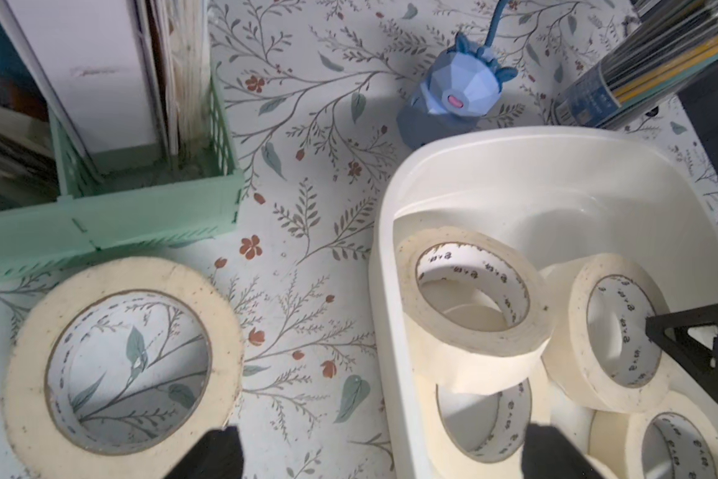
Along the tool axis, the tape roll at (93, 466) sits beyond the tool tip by 7 centimetres.
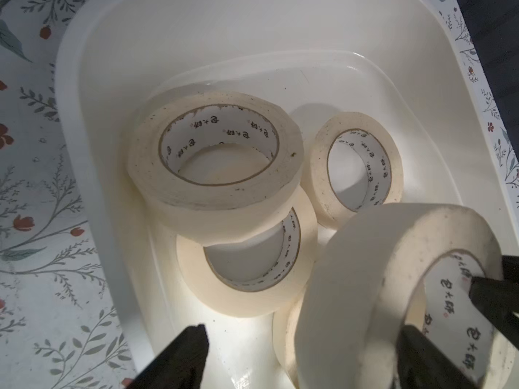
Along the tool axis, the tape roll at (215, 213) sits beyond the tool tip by 7 centimetres.
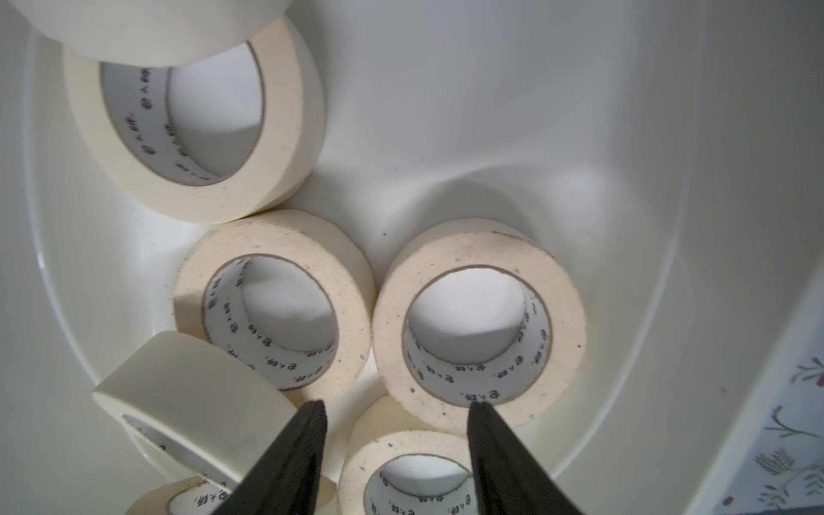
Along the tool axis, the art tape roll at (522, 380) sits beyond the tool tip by 6 centimetres.
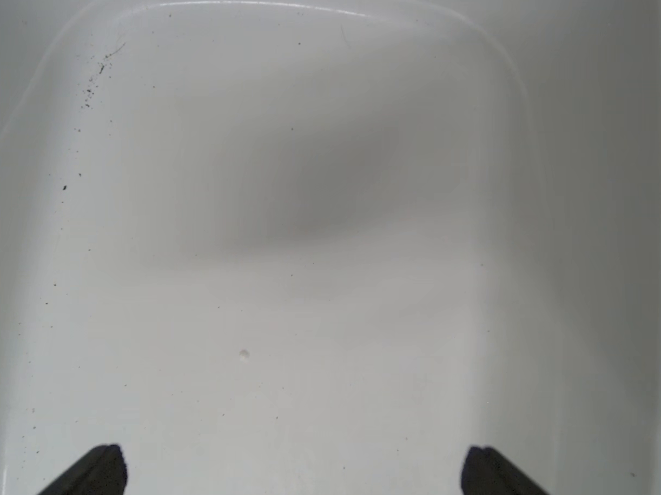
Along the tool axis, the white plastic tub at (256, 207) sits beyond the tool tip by 16 centimetres.
